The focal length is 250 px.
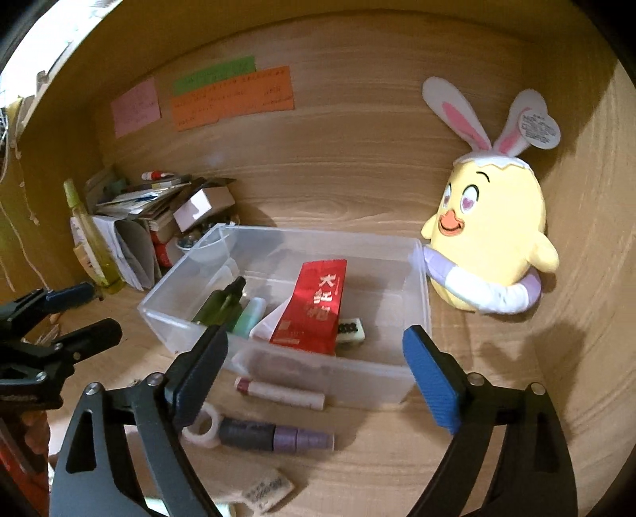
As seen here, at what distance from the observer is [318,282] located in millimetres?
265

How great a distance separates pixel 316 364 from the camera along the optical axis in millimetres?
156

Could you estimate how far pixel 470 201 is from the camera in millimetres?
196

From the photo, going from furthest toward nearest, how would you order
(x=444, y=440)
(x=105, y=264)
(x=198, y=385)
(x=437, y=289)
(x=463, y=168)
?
(x=105, y=264), (x=437, y=289), (x=463, y=168), (x=444, y=440), (x=198, y=385)

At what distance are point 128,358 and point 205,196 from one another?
24.6cm

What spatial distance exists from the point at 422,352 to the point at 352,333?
5.74 inches

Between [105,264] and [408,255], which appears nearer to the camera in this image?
[408,255]

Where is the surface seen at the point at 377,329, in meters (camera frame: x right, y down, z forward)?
(0.069, 0.070, 0.253)

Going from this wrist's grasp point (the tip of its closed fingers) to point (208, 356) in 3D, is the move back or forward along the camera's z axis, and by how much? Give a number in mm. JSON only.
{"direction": "back", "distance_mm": 45}

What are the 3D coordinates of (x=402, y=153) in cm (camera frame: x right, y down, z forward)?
(11.8, -14.8, 28.8)

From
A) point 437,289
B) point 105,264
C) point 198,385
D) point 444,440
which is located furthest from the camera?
point 105,264

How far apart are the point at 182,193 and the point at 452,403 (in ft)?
1.222

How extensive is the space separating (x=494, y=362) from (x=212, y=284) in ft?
1.165

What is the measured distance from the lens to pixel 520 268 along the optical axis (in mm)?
169

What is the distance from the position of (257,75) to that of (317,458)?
43.4 cm

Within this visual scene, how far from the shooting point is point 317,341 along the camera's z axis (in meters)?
0.205

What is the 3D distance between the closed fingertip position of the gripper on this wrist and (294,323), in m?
0.100

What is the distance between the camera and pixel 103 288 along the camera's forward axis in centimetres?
34.0

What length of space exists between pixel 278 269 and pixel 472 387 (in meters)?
0.290

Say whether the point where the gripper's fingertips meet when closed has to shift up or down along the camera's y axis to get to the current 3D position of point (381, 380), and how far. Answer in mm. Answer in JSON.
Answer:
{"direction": "down", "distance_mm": 45}

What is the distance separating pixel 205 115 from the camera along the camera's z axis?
302 mm

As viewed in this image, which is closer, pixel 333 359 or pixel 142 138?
pixel 333 359

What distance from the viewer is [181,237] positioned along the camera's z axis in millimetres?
349

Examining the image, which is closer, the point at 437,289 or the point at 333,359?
the point at 333,359

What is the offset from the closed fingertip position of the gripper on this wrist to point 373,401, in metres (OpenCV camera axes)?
(0.052, 0.082, 0.056)

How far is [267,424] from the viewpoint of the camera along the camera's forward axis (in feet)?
0.528

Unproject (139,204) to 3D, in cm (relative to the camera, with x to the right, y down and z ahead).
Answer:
(-24.2, -8.3, 27.3)
